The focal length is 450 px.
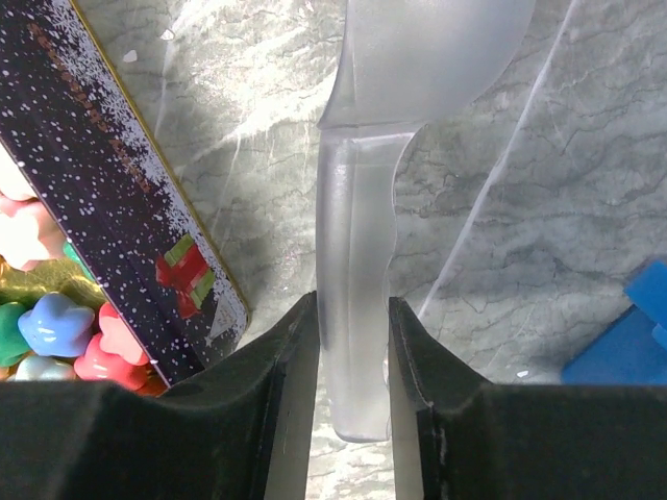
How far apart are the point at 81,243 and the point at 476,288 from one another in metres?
0.121

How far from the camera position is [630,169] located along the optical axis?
0.139 m

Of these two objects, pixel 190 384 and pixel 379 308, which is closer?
pixel 190 384

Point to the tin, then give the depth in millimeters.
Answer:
(78, 156), 112 millimeters

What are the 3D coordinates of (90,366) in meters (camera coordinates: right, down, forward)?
(-0.084, 0.040, 0.164)

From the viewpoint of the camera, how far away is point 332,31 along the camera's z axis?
0.132m

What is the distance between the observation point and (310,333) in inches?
4.67

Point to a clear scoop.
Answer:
[353,208]

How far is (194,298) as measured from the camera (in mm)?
138

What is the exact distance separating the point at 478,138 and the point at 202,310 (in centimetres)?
10.1

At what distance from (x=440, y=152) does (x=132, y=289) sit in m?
0.096

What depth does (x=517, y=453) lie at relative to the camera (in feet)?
0.096

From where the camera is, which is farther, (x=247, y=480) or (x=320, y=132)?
(x=320, y=132)

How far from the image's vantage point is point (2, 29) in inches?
4.10

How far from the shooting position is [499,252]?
0.503 feet

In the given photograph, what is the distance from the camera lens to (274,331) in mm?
110

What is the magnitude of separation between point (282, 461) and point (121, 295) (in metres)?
0.055

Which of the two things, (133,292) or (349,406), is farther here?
(349,406)

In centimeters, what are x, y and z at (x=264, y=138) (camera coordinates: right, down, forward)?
(-2.2, -3.6, 14.5)
